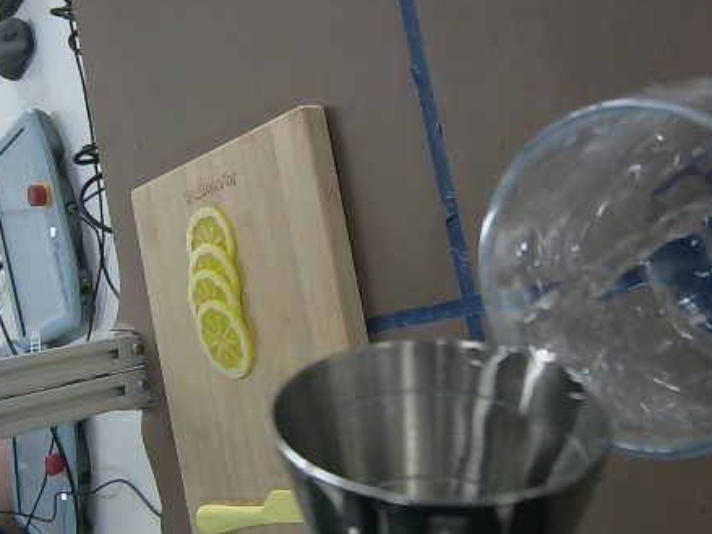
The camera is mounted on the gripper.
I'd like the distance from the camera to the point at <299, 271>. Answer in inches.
19.1
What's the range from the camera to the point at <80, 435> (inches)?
41.1
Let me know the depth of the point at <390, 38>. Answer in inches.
16.8
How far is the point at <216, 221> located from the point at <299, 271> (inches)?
3.6
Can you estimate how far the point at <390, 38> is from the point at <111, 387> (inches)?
15.7
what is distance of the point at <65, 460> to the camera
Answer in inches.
40.9
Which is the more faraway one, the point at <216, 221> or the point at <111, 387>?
point at <111, 387>
